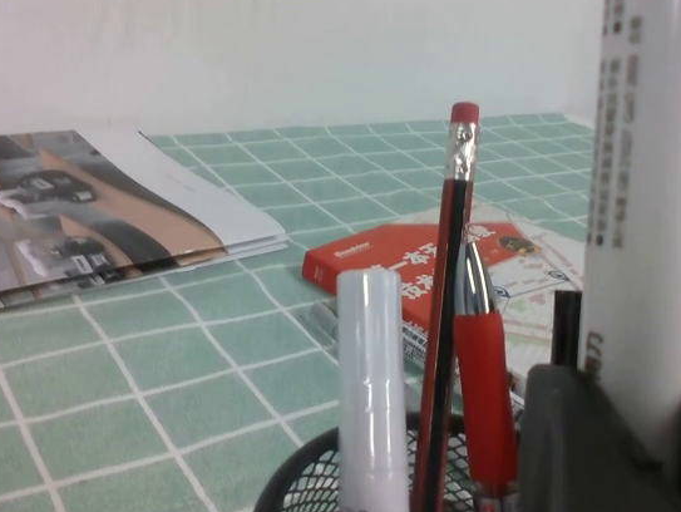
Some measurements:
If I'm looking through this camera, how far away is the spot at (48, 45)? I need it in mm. ~515 millimetres
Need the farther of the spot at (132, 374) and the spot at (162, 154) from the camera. the spot at (162, 154)
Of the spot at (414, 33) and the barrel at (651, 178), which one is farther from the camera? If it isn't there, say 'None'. the spot at (414, 33)
